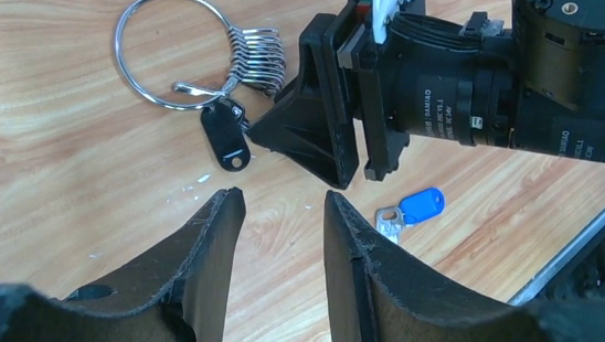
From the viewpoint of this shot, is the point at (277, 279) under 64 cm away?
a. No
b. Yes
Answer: b. Yes
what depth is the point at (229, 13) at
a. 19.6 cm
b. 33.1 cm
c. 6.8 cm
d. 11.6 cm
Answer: b. 33.1 cm
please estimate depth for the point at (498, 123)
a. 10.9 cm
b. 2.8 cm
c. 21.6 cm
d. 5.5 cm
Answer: c. 21.6 cm
